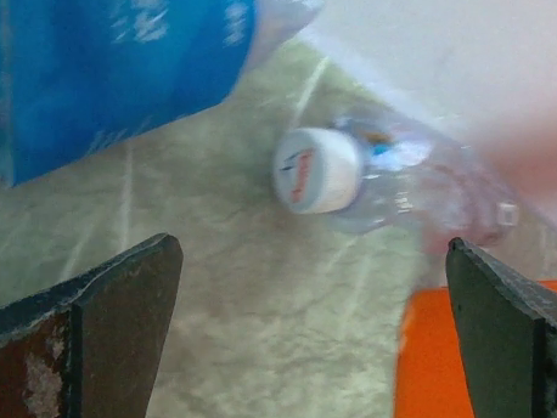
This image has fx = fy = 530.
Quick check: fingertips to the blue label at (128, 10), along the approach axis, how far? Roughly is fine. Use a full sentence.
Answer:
The approach depth from the fingertips to the blue label at (128, 10) is about 1 inch.
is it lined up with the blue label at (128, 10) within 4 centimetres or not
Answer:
no
